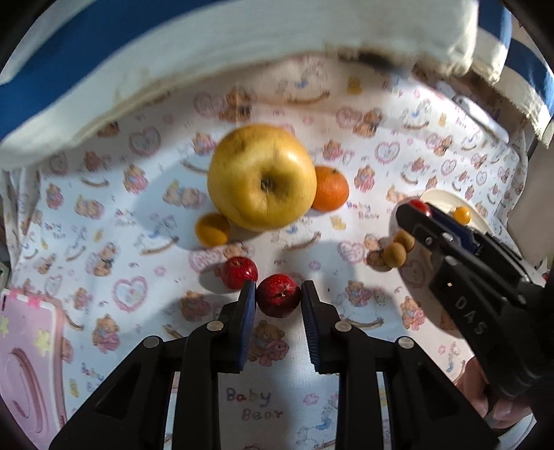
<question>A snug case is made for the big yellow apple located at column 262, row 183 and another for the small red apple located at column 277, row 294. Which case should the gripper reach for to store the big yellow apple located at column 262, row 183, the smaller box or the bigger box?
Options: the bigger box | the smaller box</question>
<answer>the bigger box</answer>
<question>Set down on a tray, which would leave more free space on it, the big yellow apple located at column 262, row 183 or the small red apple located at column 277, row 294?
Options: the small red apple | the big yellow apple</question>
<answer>the small red apple</answer>
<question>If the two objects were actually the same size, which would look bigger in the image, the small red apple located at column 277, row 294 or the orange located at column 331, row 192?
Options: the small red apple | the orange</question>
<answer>the small red apple</answer>
